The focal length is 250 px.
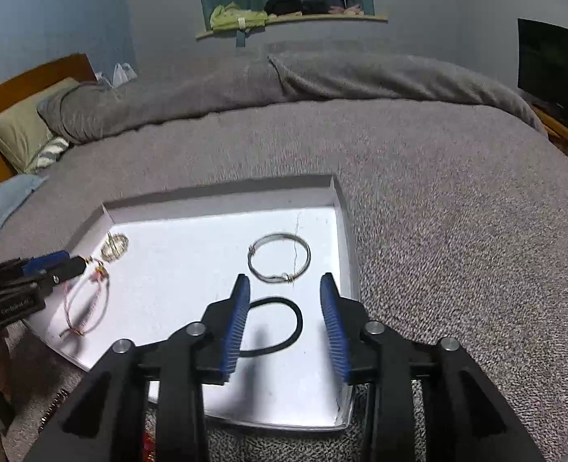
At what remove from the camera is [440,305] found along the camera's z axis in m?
0.140

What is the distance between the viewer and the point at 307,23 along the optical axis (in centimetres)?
153.3

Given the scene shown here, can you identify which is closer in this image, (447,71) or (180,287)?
(180,287)

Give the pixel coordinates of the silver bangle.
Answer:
(280, 257)

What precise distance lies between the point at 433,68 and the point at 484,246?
1.838ft

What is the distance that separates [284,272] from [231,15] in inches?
89.31

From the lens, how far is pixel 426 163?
27.5cm

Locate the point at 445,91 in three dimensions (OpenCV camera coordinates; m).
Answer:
(0.405, -0.343, 0.460)

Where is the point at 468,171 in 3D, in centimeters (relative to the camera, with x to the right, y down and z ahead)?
(23.3, -7.2, 24.8)

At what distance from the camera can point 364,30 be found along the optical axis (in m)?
1.512

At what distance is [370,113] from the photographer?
1.414 ft

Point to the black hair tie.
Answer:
(281, 327)

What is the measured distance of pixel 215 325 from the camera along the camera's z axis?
0.083 metres

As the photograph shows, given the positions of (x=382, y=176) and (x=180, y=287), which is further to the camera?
(x=382, y=176)

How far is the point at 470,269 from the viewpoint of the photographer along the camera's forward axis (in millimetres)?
155

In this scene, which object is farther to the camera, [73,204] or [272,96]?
[272,96]

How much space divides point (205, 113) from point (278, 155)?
1.258 feet

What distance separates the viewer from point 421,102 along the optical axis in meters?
0.474

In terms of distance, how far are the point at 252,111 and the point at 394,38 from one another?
6.346ft

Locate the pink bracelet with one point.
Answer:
[85, 308]
